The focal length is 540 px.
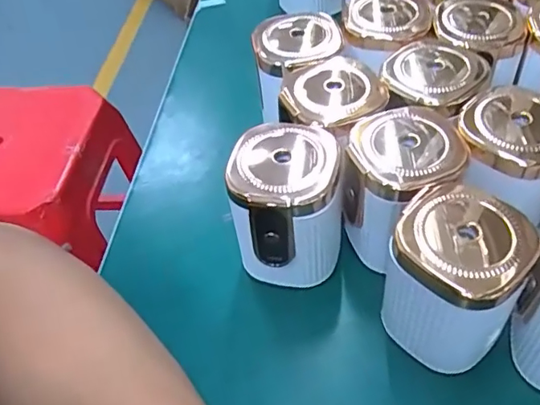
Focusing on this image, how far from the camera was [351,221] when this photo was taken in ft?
0.946

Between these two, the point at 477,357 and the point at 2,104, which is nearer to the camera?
the point at 477,357

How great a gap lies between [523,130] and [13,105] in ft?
2.591

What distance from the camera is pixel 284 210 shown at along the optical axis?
0.251 meters

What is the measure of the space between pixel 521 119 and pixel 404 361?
0.441 ft

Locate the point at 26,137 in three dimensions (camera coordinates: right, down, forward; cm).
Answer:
(-36.8, -9.9, 83.1)

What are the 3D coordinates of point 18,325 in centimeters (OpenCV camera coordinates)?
(-10.6, 5.2, 23.1)

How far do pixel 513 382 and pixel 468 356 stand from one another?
0.023m

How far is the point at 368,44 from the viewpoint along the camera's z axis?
1.110 feet

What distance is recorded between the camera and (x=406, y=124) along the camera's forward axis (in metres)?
0.274

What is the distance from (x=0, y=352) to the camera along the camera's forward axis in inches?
9.04

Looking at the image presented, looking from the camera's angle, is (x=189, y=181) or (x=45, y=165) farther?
(x=45, y=165)

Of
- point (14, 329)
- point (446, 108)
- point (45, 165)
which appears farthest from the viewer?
point (45, 165)

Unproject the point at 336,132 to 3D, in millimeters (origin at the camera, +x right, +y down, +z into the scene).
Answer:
(35, -37, 284)

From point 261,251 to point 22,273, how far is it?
0.109 meters

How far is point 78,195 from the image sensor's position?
0.870m

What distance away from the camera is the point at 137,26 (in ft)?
6.964

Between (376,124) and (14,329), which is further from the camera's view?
(376,124)

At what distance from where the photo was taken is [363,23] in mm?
368

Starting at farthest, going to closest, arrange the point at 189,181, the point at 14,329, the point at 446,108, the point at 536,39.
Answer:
the point at 189,181 → the point at 536,39 → the point at 446,108 → the point at 14,329

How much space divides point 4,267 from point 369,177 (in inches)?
6.67

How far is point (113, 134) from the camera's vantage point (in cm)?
88.8

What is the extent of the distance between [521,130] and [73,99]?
0.743 meters
